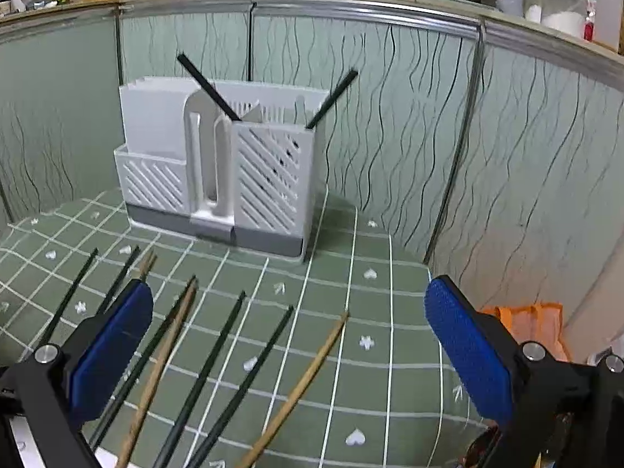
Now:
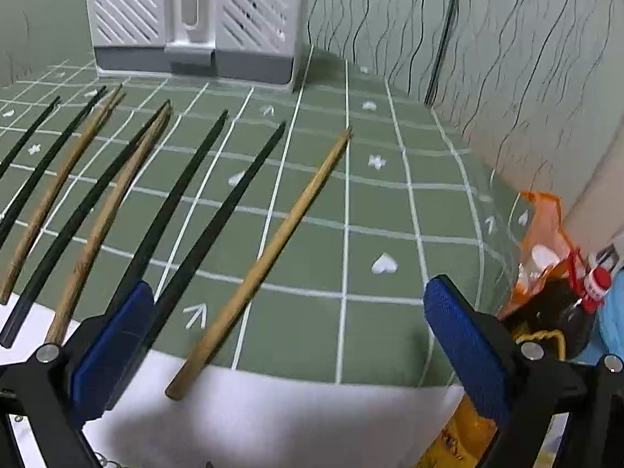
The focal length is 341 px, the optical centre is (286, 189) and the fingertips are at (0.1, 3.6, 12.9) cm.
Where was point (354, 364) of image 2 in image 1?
out of view
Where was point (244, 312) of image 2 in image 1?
out of view
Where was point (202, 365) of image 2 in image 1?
out of view
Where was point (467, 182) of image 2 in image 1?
[441, 360]
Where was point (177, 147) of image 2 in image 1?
[203, 327]
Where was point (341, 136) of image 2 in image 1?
[339, 318]
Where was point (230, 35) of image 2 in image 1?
[247, 216]
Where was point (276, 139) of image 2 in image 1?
[284, 322]
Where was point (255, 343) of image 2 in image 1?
out of view
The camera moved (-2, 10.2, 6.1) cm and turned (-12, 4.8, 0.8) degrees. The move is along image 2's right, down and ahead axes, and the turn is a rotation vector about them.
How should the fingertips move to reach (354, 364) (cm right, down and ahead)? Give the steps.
Same point in image 1: out of view, so can't triangulate
Depth ≈ 14.5 cm
Right of the camera ≈ 3.2 cm
Down from the camera ≈ 8.4 cm
From the fingertips = (right, down, depth) - fingertips = (3.2, 8.4, 14.5) - (0.1, 3.6, 12.9) = (3.1, 4.8, 1.6) cm
Would the fingertips close on that exact spot? no
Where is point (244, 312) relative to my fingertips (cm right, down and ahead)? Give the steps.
Same point in image 1: out of view, so can't triangulate
Depth ≈ 16.4 cm
Right of the camera ≈ -2.1 cm
Down from the camera ≈ 6.2 cm
From the fingertips = (right, down, depth) - fingertips = (-2.1, 6.2, 16.4) - (0.1, 3.6, 12.9) = (-2.2, 2.6, 3.5) cm
Would the fingertips close on that exact spot? no
